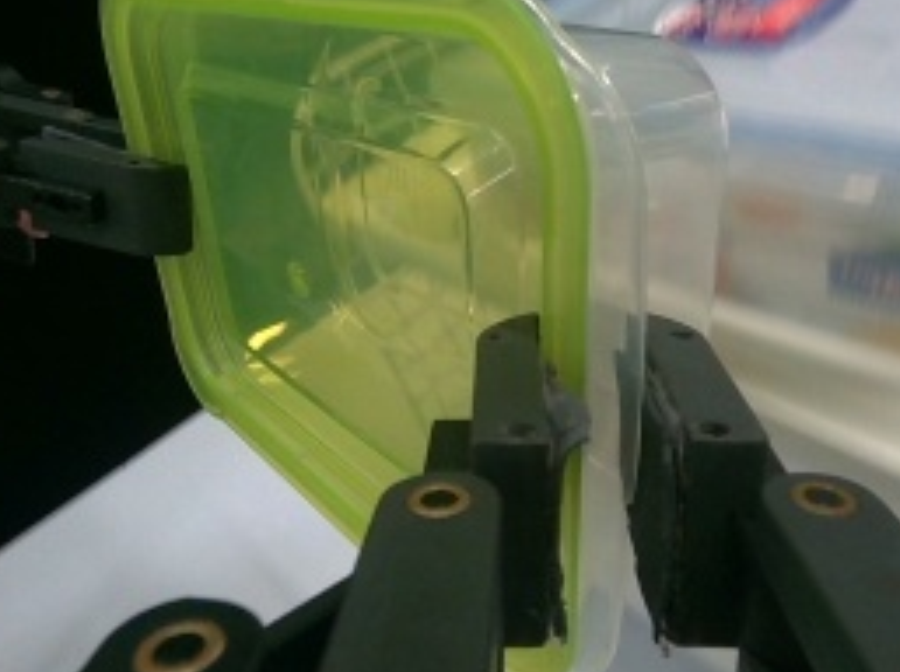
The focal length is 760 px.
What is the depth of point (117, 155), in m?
0.182
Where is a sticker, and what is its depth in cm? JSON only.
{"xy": [754, 12], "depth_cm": 22.6}
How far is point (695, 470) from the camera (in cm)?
7.1
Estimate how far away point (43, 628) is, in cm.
46.6
